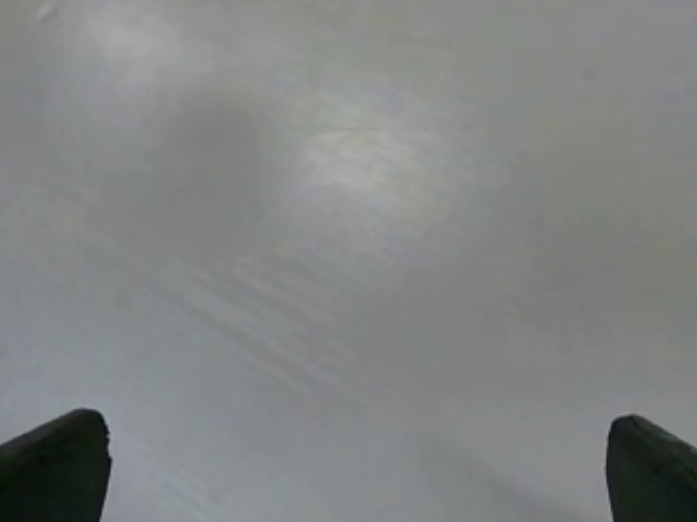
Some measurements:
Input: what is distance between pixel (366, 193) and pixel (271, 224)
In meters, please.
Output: 0.035
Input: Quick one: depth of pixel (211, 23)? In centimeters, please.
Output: 30.9
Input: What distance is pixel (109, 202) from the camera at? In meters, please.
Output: 0.316
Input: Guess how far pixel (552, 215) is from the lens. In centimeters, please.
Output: 27.5
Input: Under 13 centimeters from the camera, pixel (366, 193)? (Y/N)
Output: N
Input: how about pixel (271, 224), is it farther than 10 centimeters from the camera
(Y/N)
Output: Y
